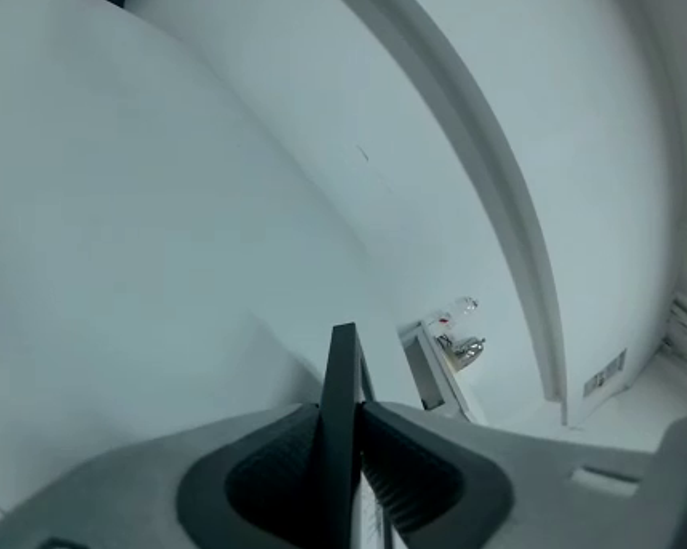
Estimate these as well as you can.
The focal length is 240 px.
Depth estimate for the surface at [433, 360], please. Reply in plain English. The camera is separated from the surface at [433, 360] by 1.045 metres.
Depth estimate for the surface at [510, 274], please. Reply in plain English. The camera is separated from the surface at [510, 274] by 1.186 metres.
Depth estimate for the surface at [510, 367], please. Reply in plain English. The camera is separated from the surface at [510, 367] by 1.482 metres.
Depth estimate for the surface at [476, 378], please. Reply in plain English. The camera is separated from the surface at [476, 378] by 1.509 metres.
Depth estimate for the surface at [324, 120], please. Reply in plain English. The camera is separated from the surface at [324, 120] by 0.899 metres.
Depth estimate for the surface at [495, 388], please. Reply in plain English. The camera is separated from the surface at [495, 388] by 1.570 metres.
